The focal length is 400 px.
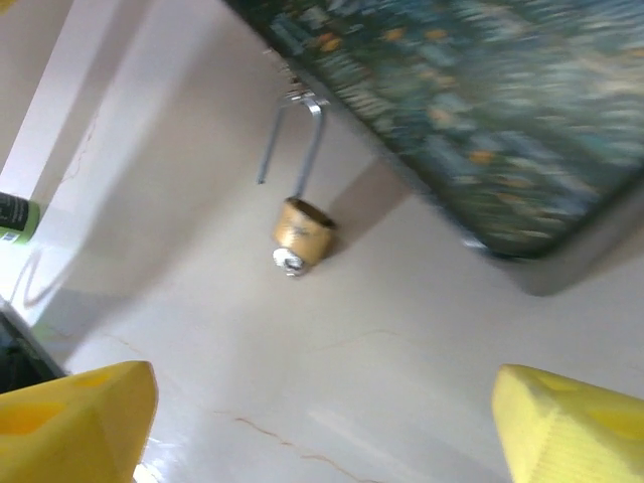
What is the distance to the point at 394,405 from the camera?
0.176 metres

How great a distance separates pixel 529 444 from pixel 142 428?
0.084 metres

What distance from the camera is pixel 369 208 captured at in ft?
0.678

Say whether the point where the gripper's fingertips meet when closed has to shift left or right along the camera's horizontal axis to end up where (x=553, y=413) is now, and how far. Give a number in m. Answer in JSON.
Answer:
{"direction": "right", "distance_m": 0.041}

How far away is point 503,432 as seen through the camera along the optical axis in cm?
9.0

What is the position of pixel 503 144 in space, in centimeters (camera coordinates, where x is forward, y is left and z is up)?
(9.4, -4.4, 2.3)

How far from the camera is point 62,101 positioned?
46.3cm

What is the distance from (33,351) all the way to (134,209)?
0.545 feet

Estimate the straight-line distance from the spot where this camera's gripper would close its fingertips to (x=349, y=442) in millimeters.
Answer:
108

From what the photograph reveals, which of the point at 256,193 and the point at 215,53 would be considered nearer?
the point at 256,193

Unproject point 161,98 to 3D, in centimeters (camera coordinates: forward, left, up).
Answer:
(34.5, 13.8, 12.5)

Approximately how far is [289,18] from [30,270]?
15.69 inches

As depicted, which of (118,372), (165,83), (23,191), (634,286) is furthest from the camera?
(23,191)

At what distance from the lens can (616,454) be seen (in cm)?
5.7

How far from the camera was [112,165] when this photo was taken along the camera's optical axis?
14.29 inches

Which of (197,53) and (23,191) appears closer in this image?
(197,53)

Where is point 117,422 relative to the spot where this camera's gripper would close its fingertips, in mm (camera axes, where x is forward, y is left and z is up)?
(-15, 42, -3)

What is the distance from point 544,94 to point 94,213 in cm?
37.3

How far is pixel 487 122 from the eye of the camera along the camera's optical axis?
0.318 feet

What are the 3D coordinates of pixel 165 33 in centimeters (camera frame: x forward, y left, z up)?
(37.0, 14.5, 19.5)

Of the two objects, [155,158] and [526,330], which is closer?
[526,330]

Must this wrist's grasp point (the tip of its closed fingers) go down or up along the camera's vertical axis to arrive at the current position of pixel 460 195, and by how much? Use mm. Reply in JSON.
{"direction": "up", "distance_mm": 45}

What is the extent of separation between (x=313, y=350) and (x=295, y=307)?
26mm

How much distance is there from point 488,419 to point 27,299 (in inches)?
16.78

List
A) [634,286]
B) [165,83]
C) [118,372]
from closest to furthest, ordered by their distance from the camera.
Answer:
[118,372] < [634,286] < [165,83]

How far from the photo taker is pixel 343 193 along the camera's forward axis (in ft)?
0.714

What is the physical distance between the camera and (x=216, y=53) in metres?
0.316
